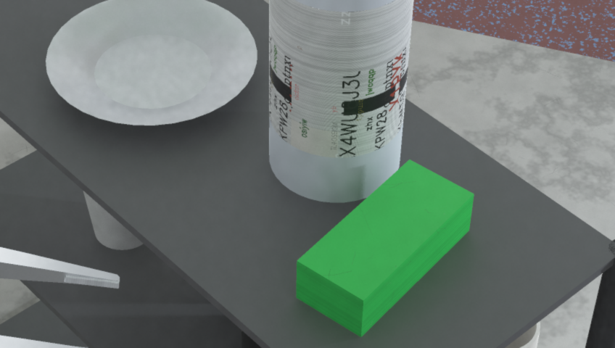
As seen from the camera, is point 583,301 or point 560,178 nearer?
point 583,301

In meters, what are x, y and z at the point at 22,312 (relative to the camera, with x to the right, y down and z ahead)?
(-0.262, 0.127, 1.349)

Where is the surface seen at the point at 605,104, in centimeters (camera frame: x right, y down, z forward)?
(32.3, -7.6, 158.9)

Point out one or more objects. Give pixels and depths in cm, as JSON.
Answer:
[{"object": "block", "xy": [384, 247], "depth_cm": 88.1}]

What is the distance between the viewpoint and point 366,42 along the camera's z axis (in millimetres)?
866

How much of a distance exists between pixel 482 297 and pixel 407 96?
71.3 cm

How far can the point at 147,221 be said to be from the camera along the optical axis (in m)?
0.939

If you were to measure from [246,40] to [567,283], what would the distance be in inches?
11.72

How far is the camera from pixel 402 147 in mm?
995

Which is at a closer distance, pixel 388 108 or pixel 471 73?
pixel 388 108

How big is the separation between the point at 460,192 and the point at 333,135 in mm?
87

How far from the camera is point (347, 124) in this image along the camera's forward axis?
35.75 inches

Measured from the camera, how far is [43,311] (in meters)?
1.350

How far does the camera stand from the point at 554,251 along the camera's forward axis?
3.039 feet

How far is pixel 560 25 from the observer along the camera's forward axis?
8.772ft

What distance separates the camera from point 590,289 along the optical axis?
1392mm

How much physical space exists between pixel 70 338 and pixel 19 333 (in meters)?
0.047

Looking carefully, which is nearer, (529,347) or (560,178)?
(529,347)
